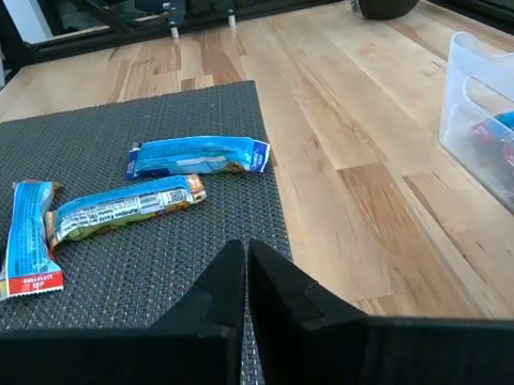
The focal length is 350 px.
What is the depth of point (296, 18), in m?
0.62
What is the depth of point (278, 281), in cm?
7.4
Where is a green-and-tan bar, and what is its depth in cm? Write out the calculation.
Location: (125, 209)
Opposite edges: (54, 226), (200, 181)
Apparent size = sqrt((200 - 54)**2 + (226 - 181)**2) = 153 px
Physical size ~ 11.8 cm
Depth = focal length * physical size / apparent size = 350 * 11.8 / 153 = 27.0 cm
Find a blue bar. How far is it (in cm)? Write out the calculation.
Location: (197, 156)
Opposite edges: (129, 159), (269, 152)
Apparent size = sqrt((269 - 129)**2 + (159 - 152)**2) = 140 px
Physical size ~ 12.8 cm
Depth = focal length * physical size / apparent size = 350 * 12.8 / 140 = 32.0 cm
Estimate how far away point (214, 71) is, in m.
0.50
